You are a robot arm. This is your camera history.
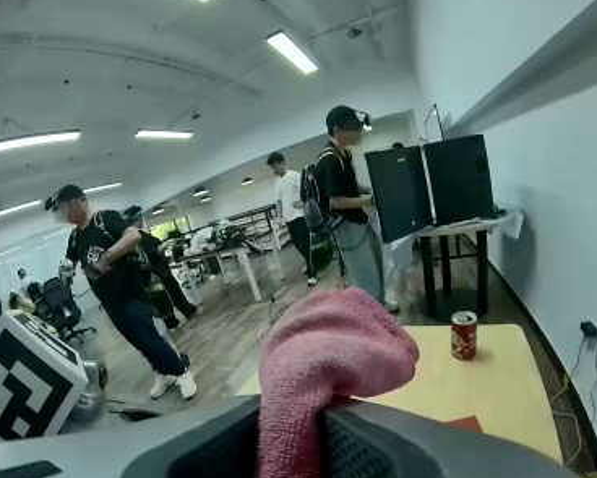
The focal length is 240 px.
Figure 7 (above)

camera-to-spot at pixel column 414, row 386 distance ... 15 inches
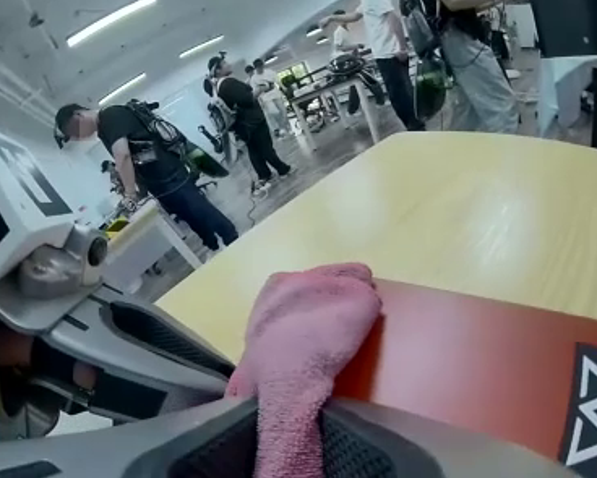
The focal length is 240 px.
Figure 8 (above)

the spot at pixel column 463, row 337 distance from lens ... 4 inches
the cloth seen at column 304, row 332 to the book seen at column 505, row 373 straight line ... 4 inches
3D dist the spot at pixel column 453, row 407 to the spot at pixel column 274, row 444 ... 3 inches
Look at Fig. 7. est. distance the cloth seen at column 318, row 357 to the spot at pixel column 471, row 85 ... 90 inches
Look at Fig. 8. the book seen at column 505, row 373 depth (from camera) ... 3 inches
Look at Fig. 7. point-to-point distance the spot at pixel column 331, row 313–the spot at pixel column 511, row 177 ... 82 inches
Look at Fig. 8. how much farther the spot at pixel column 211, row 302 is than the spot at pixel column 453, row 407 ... 8 inches
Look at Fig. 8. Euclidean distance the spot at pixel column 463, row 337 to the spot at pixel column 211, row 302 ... 10 inches
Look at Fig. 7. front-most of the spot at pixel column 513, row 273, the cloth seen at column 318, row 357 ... the cloth seen at column 318, row 357
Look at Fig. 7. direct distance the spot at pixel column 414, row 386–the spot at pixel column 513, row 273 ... 75 inches
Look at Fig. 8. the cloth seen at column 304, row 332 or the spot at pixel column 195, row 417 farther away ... the cloth seen at column 304, row 332
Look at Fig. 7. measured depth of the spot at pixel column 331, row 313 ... 5 inches
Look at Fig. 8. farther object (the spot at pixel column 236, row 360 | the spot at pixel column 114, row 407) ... the spot at pixel column 236, row 360
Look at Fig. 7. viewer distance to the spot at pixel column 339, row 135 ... 61 inches
